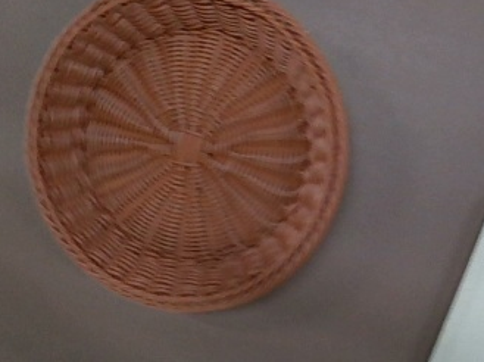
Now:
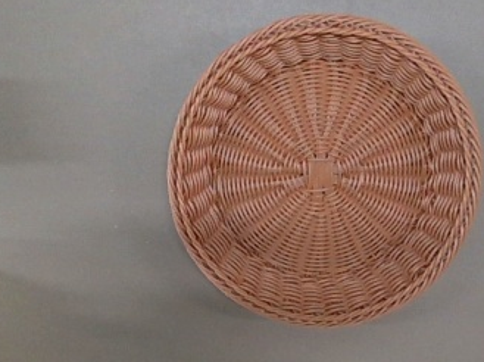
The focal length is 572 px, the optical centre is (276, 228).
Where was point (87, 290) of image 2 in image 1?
out of view
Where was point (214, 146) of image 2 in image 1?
[94, 89]
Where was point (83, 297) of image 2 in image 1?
out of view
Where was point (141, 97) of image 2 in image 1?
[44, 23]
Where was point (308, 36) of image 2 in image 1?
out of view
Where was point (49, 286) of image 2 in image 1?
out of view
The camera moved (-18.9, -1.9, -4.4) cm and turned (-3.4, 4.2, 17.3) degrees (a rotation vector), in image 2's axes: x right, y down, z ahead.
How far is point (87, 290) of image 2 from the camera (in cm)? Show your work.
Match in image 1: out of view, so can't triangulate
Depth by eye ≈ 61.8 cm
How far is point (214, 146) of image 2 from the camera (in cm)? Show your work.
Match in image 1: (94, 89)
Lens distortion: small
Corrected for the turn = (94, 89) rotated by (3.4, -4.2, -17.3) degrees = (4, 118)
Disparity in x = 4 - 214 = -210 px
Pixels from centre = 4 - 276 = -272 px
Depth = (focal length × move right - pixels from centre × move ahead) / disparity = (572 × (-18.9) - (-272) × (-4.4)) / (-210) = (-10810.8 - 1196.8) / (-210) = -12007.6 / (-210) = 57.2 cm
